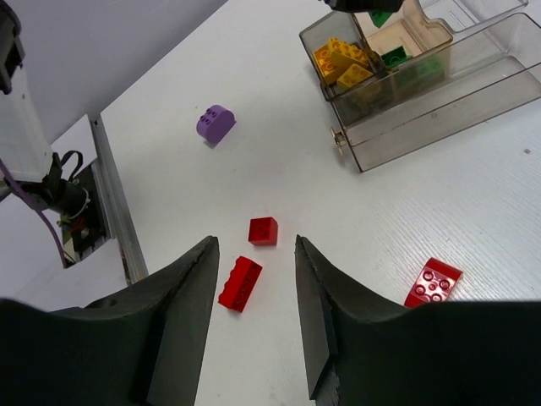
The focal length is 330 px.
[INFO] camera-to-box @ (439, 111) distance: 41.6 cm
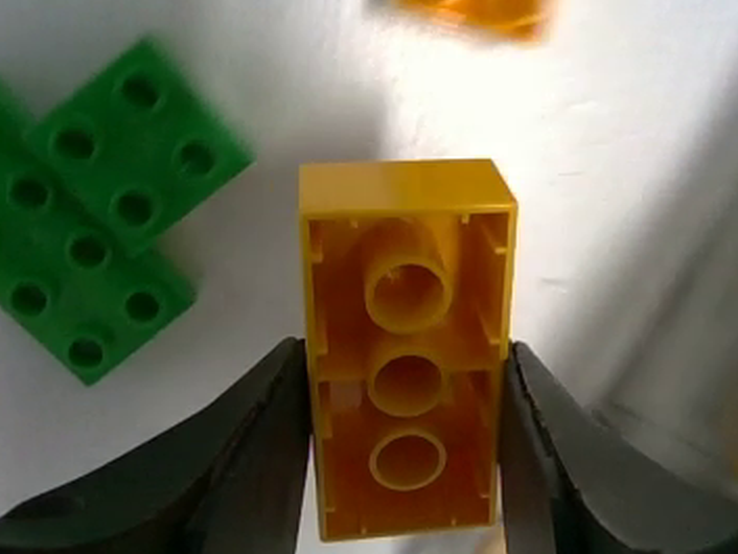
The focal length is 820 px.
[INFO] camera-to-surface at (414, 149) distance: 18.9 cm
